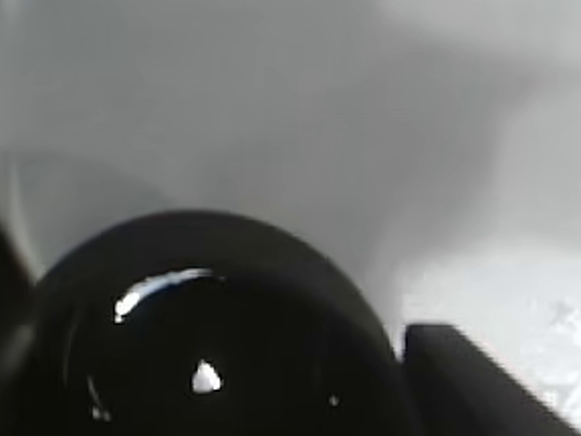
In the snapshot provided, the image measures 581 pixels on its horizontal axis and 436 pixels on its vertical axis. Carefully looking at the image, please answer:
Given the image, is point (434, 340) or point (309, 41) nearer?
point (434, 340)

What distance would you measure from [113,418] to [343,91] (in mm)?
54

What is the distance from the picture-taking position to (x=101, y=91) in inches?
5.58

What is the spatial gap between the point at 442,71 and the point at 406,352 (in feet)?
0.152

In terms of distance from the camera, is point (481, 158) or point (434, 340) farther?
point (481, 158)

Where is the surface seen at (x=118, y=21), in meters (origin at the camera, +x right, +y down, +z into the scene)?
(-0.024, -0.028, 0.140)

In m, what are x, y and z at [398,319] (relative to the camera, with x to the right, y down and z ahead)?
(0.015, 0.015, 0.152)

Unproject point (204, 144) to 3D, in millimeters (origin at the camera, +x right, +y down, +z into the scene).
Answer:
(-12, -11, 144)

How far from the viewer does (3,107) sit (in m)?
0.142

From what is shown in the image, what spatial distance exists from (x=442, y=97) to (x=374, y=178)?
0.048 feet

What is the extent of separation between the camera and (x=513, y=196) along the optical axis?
148 millimetres

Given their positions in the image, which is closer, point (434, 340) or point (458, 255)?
point (434, 340)

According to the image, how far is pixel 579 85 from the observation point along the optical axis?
144mm

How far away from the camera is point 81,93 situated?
142 millimetres

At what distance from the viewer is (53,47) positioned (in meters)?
0.140

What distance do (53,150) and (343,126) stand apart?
1.65 inches

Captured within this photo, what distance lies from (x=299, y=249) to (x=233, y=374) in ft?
0.065

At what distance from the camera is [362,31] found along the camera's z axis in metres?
0.141

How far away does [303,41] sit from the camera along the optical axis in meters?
0.141

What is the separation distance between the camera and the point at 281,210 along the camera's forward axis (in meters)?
0.147

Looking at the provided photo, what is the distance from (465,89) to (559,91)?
0.013 m
